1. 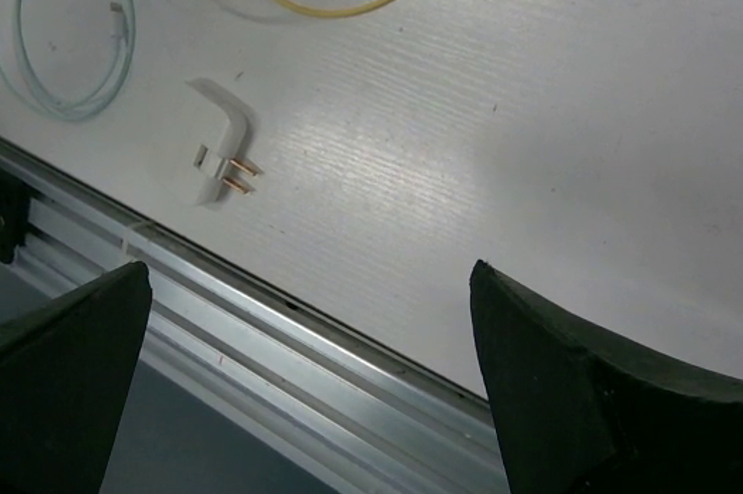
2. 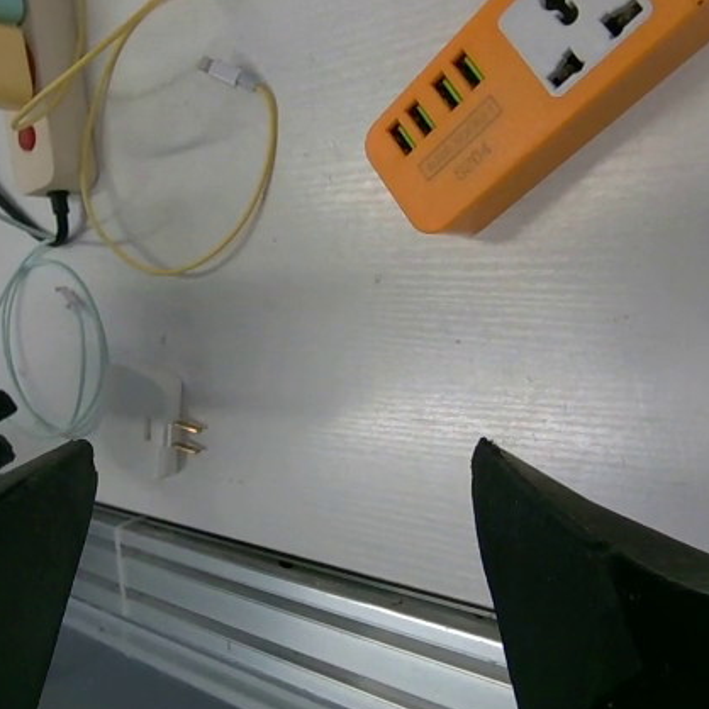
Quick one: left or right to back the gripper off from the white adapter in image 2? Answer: right
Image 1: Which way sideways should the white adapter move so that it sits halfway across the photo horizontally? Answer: right
